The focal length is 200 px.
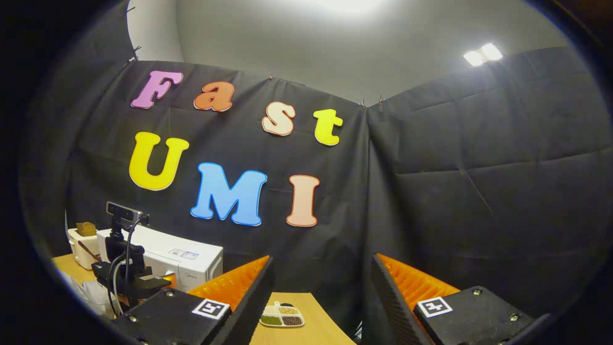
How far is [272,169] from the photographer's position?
0.988 meters

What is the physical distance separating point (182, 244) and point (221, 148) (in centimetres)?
54.5

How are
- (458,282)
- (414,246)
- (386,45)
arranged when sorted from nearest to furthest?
(458,282), (414,246), (386,45)

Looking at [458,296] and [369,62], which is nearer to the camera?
[458,296]

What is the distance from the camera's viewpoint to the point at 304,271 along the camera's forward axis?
0.909 metres

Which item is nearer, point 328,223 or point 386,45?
point 328,223

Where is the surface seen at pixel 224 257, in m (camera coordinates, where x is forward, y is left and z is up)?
(0.819, 0.404, -0.458)

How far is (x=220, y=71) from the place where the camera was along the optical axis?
3.200ft

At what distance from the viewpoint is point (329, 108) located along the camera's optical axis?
1167 millimetres

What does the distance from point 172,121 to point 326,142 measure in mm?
872

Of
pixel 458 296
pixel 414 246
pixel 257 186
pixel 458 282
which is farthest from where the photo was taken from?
pixel 257 186

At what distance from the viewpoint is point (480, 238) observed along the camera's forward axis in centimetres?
37.7

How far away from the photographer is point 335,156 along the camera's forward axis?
1.096 metres

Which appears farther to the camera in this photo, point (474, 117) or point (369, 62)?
point (369, 62)

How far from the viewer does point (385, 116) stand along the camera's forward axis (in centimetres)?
94.9

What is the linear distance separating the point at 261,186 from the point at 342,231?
48.8 cm

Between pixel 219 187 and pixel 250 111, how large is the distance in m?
0.481

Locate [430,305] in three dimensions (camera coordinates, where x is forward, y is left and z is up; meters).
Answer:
(0.056, -0.054, -0.068)

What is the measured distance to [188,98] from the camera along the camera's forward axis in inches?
34.59

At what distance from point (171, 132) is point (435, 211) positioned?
1216 mm

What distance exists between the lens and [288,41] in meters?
1.707

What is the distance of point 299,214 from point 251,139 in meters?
0.495

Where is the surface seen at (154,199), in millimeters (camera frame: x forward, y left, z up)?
(738, 737, -143)
